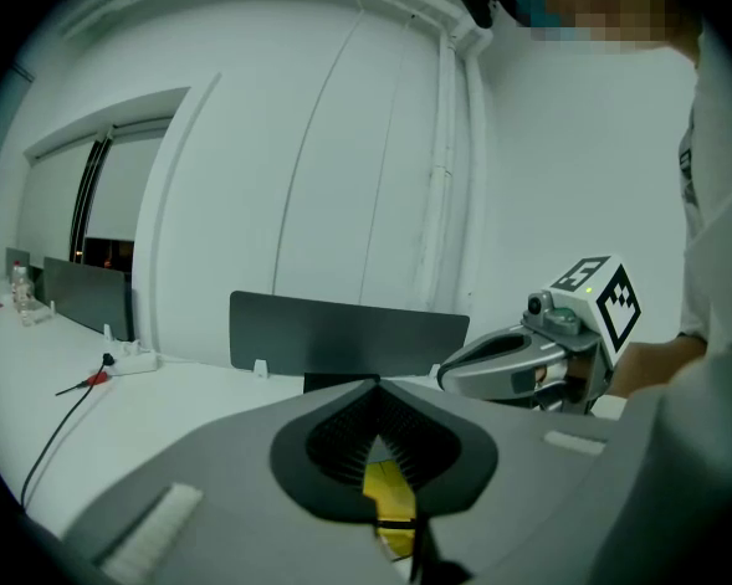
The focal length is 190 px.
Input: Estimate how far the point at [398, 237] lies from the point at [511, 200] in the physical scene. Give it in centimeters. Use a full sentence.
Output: A string stretched from the point at [511, 200] to the point at [398, 237] would measure 70.2 centimeters.
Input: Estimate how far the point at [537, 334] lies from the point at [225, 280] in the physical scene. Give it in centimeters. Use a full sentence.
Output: A string stretched from the point at [225, 280] to the point at [537, 334] would measure 76.2 centimeters.
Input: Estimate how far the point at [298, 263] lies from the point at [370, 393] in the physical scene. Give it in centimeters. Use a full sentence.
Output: A string stretched from the point at [370, 393] to the point at [298, 263] would measure 58.5 centimeters.
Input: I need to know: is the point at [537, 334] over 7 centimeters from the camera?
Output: yes
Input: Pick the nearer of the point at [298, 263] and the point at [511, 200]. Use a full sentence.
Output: Between the point at [298, 263] and the point at [511, 200], the one that comes first in depth is the point at [298, 263].
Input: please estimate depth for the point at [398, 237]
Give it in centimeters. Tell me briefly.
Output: The depth of the point at [398, 237] is 69.0 centimeters.
